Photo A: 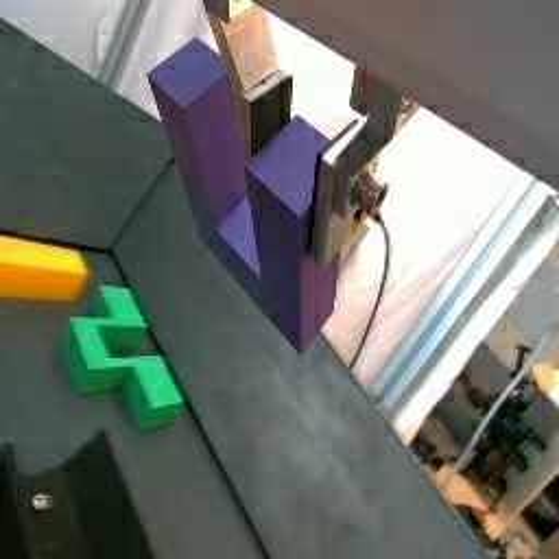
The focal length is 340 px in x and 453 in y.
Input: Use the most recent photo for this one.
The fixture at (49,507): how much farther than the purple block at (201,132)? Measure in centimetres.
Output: approx. 11.1cm
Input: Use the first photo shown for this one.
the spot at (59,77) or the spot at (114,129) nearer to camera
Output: the spot at (59,77)
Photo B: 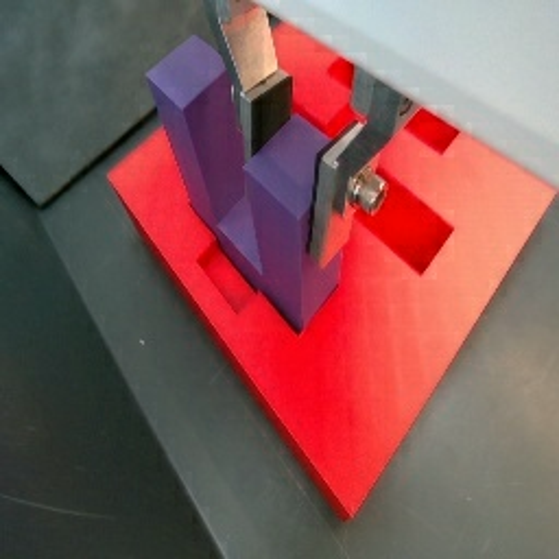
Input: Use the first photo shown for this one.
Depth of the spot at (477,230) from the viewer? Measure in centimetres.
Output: approx. 50.5cm
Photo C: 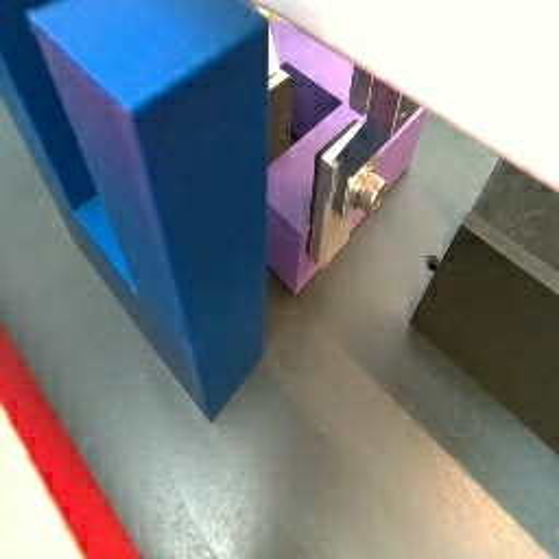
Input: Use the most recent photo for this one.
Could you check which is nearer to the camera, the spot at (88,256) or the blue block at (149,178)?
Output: the blue block at (149,178)
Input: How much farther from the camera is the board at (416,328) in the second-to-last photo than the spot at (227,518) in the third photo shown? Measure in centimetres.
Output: 6.5cm
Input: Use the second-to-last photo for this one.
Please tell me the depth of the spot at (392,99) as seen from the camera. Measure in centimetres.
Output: approx. 9.7cm
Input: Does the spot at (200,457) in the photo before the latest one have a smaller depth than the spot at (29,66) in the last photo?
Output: no
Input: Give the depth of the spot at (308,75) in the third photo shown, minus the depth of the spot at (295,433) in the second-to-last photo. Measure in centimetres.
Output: 3.8cm
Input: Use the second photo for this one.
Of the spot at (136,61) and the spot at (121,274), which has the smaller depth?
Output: the spot at (121,274)
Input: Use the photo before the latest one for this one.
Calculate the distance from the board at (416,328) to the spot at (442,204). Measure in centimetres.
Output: approx. 6.8cm
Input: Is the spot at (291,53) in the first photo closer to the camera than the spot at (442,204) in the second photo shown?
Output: no
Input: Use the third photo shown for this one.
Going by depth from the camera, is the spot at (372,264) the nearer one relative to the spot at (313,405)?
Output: no
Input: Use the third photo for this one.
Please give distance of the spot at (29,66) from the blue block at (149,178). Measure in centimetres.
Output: approx. 7.1cm
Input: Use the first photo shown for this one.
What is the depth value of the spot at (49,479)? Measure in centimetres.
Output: approx. 28.8cm
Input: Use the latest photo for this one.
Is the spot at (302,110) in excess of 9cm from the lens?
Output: yes
